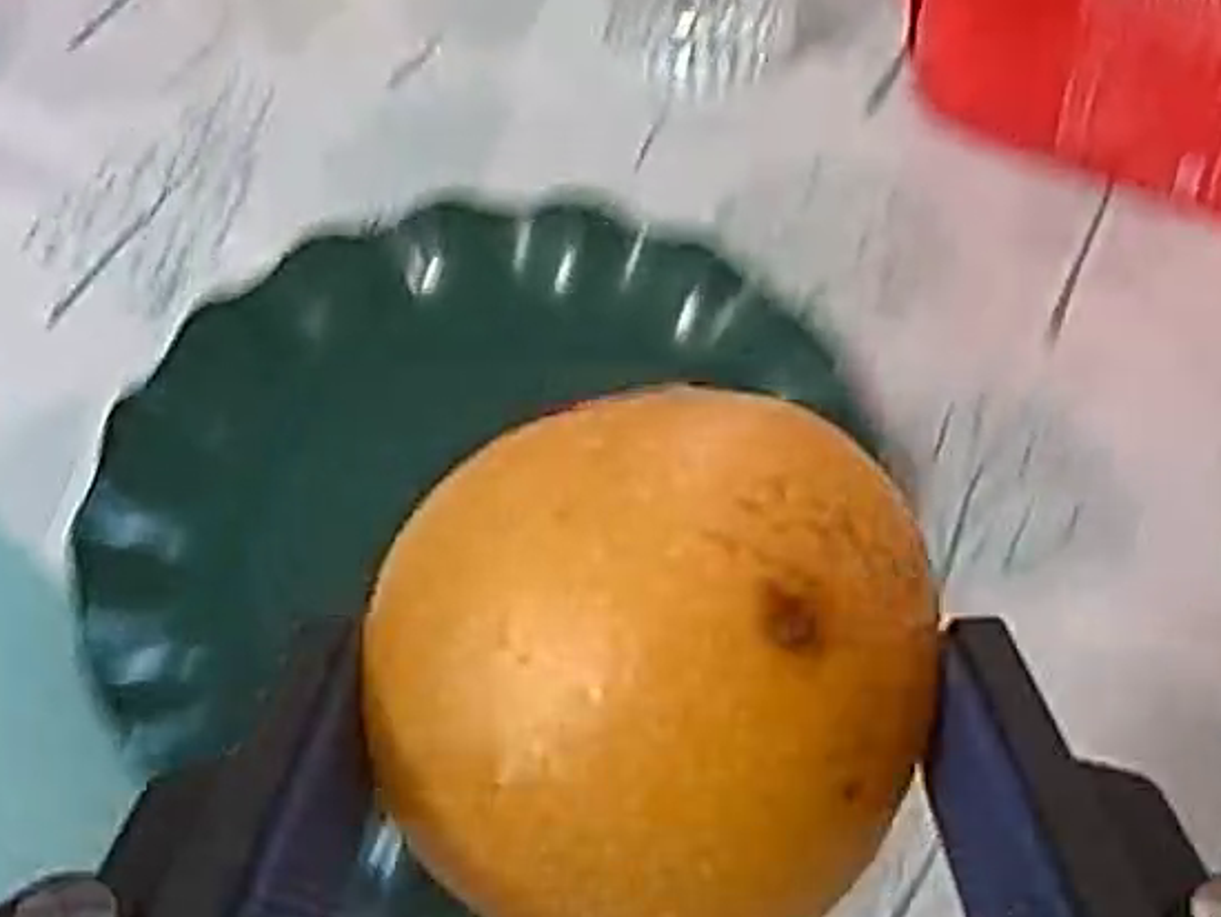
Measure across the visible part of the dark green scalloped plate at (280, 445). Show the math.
Physical size ≈ 23.0 cm
Opposite edges: (73, 580), (746, 275)
Size in the image = √((746 - 73)² + (580 - 275)²) = 739 px
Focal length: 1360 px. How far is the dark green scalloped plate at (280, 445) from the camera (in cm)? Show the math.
Distance from the camera = focal length · physical size / size in the image = 1360 · 23.0 / 739 = 42.3 cm
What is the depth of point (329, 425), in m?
0.426
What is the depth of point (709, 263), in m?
0.439
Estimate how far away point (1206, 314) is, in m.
0.451
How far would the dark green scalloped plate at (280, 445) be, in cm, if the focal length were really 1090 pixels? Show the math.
Distance from the camera = focal length · physical size / size in the image = 1090 · 23.0 / 739 = 33.9 cm
